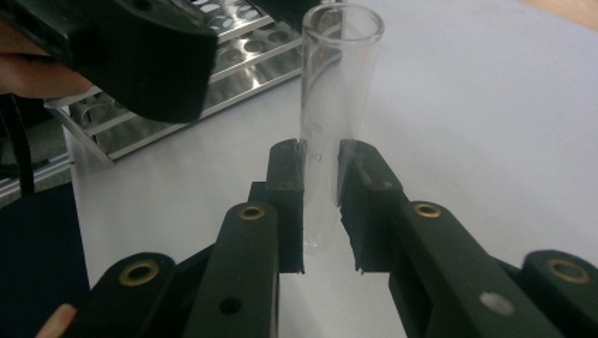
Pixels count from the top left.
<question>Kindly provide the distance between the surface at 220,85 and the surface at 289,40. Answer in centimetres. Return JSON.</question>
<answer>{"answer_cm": 7.4}</answer>
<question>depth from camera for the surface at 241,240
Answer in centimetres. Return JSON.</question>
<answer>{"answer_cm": 6.6}</answer>
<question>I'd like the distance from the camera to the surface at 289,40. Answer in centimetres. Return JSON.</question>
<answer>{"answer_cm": 27.0}</answer>
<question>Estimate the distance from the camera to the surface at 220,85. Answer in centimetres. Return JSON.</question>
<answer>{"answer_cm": 27.8}</answer>
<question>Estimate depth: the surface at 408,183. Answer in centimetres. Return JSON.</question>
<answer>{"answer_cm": 22.3}</answer>
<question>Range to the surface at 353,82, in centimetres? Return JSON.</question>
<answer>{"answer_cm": 6.7}</answer>
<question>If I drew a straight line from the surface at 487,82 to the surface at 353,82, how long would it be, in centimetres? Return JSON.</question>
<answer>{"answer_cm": 27.0}</answer>
